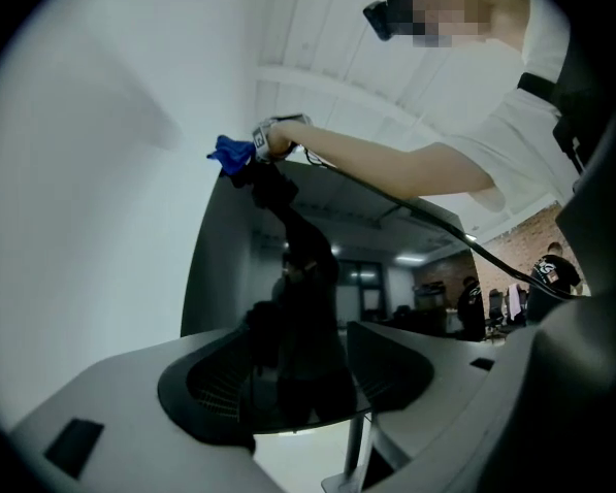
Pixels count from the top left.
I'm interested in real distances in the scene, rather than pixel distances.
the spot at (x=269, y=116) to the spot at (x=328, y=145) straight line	1.48 m
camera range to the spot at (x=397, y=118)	1.10 m
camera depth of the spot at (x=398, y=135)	1.39 m
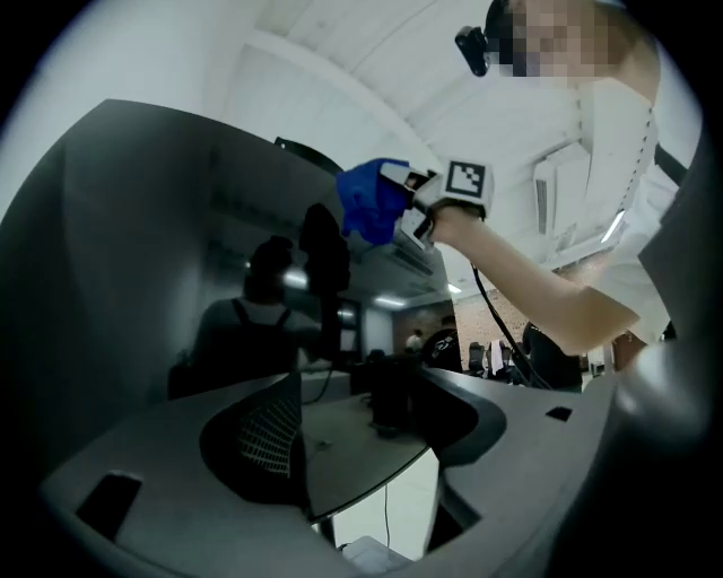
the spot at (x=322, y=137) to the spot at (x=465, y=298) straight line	4.98 m
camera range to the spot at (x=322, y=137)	1.17 m
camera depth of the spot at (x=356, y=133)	1.16 m
